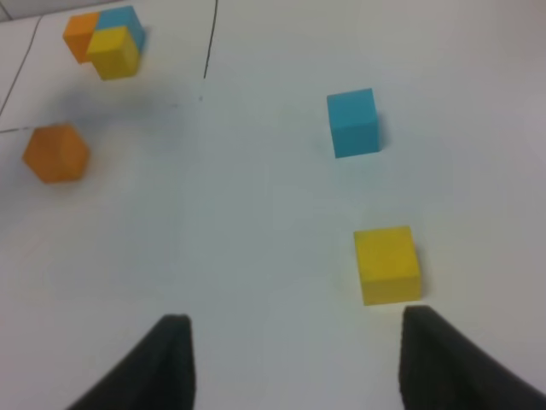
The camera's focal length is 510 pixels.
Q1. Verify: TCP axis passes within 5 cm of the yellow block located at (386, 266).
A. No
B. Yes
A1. A.

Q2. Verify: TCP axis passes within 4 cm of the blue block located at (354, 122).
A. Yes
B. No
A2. B.

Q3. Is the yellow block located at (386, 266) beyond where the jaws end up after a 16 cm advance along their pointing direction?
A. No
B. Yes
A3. B.

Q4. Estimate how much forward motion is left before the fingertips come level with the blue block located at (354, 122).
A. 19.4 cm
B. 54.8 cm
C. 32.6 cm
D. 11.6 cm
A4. C.

